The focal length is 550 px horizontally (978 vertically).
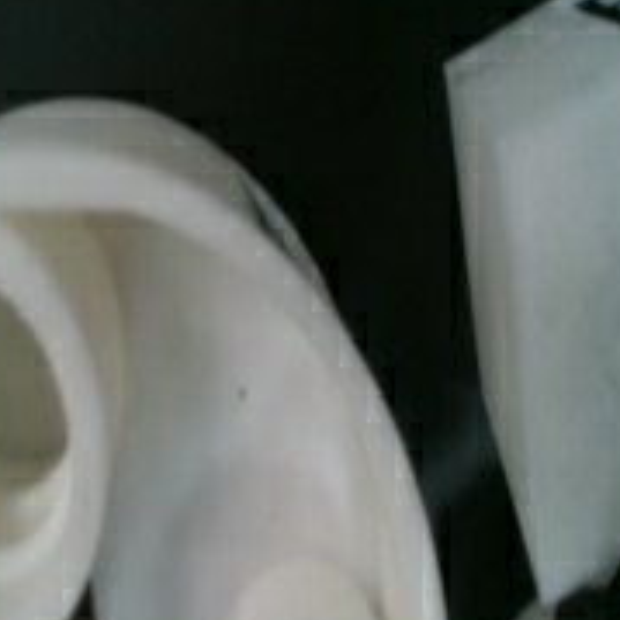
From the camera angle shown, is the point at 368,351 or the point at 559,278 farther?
the point at 368,351

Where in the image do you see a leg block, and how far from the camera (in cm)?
(573,264), 6.4 cm

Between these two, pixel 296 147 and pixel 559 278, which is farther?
pixel 296 147

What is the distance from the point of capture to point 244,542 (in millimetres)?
80

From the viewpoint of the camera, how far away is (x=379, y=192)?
0.093 meters

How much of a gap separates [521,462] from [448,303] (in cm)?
3.2

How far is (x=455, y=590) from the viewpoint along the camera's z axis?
0.109 meters

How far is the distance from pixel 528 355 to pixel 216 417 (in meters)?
0.042

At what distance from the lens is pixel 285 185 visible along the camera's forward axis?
90 mm

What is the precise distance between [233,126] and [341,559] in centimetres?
4.1

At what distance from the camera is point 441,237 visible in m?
0.097

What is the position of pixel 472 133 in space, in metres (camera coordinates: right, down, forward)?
(0.022, -0.013, 0.074)

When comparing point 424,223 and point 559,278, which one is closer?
point 559,278

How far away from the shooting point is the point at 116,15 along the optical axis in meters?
0.081

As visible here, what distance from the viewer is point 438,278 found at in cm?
9.8

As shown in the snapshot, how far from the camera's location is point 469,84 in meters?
0.079

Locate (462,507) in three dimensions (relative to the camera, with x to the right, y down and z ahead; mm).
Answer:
(29, 21, 106)

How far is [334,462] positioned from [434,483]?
2.8cm

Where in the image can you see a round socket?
(192, 334)
